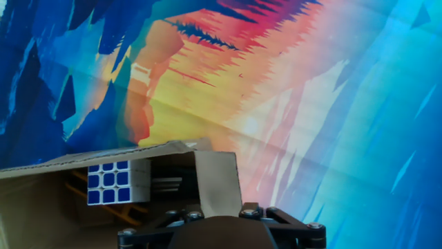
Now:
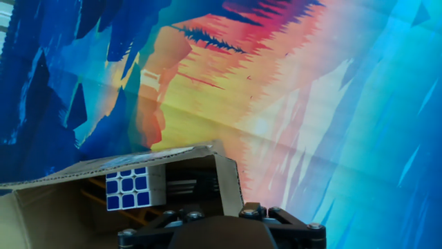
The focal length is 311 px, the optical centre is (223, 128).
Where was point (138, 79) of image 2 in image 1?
[128, 73]
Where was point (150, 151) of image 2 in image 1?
[136, 146]
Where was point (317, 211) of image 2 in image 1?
[305, 216]
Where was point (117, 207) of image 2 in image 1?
[98, 202]
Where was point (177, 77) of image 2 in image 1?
[167, 73]
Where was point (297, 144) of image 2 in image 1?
[287, 145]
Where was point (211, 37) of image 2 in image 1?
[204, 33]
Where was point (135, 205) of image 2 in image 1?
[116, 201]
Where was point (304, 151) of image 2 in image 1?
[294, 153]
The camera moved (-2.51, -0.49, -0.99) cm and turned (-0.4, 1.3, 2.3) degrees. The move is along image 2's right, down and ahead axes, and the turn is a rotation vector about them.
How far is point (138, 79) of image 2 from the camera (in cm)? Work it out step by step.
Match in image 1: (128, 73)
Lens distortion: small
Corrected for the turn = (128, 73) rotated by (0.4, -1.3, -2.3) degrees = (118, 74)
Shift in x = 118 - 138 = -20 px
Pixels from centre = 118 - 223 = -105 px
Depth = (focal length · move right - pixels from centre · move ahead) / shift = (311 · (-2.51) - (-105) · (-0.99)) / (-20) = (-780.61 - 103.95) / (-20) = -884.56 / (-20) = 44.2 cm
